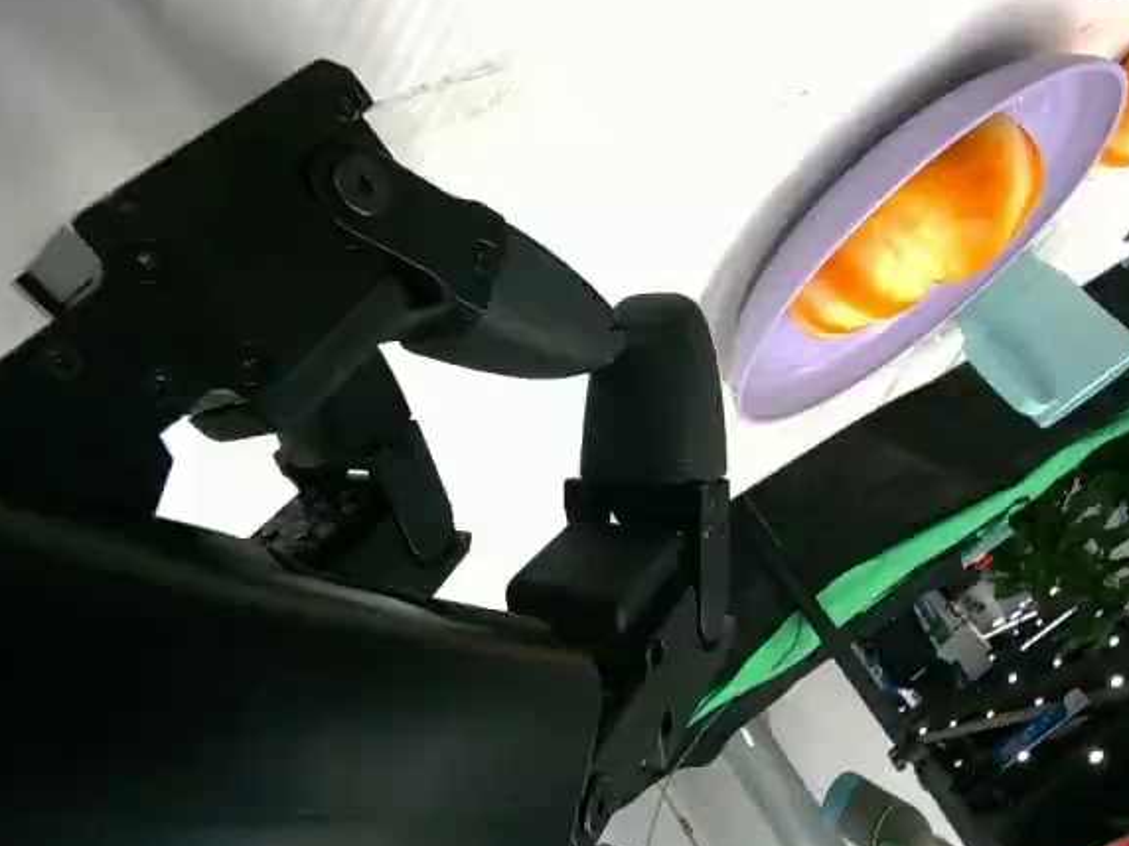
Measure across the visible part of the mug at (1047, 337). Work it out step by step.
Physical size ≈ 8.2 cm
Endpoints: (995, 390), (1090, 296)
Size in the image = √((1090 - 995)² + (390 - 296)²) = 134 px
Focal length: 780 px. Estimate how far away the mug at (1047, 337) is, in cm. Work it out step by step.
Distance from the camera = focal length · physical size / size in the image = 780 · 8.2 / 134 = 47.7 cm
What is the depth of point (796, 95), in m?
0.22
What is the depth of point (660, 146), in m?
0.21
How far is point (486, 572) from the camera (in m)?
0.40
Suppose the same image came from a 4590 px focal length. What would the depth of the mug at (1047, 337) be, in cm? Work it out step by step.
Distance from the camera = focal length · physical size / size in the image = 4590 · 8.2 / 134 = 280.9 cm
